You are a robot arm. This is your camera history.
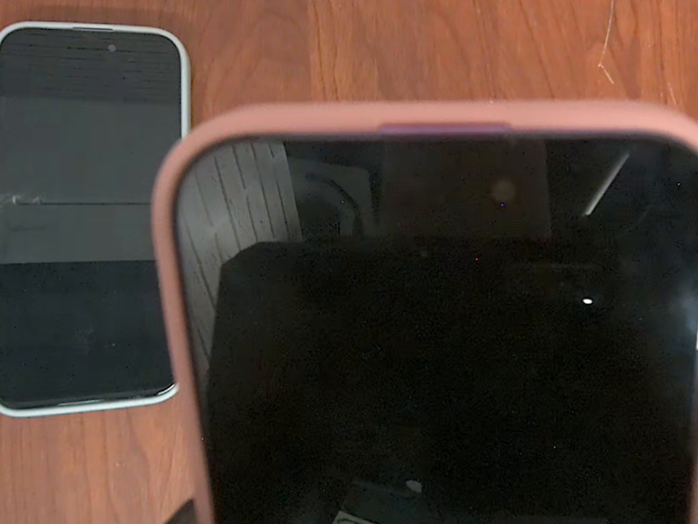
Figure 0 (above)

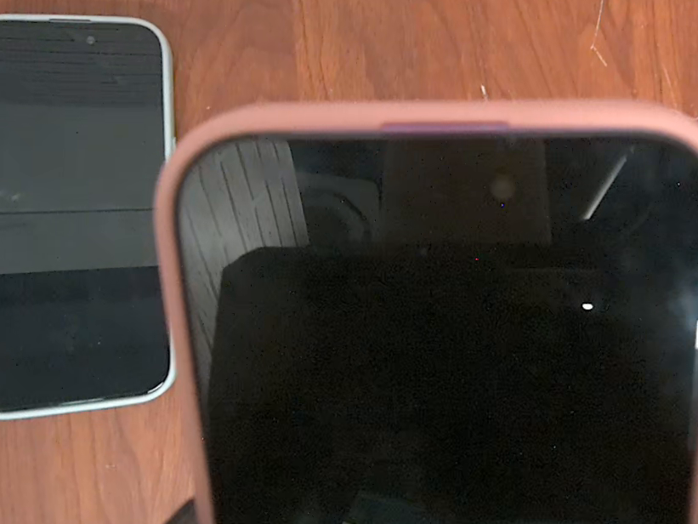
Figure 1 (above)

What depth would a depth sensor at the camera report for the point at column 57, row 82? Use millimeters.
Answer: 258 millimeters.
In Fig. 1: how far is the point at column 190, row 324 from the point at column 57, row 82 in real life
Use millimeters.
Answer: 218 millimeters.
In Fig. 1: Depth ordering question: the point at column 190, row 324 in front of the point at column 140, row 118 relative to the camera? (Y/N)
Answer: Y.
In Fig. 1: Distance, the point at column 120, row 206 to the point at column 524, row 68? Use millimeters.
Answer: 201 millimeters.
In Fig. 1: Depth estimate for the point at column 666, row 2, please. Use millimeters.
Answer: 290 millimeters.
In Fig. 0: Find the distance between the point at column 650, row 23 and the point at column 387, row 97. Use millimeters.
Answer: 164 millimeters.
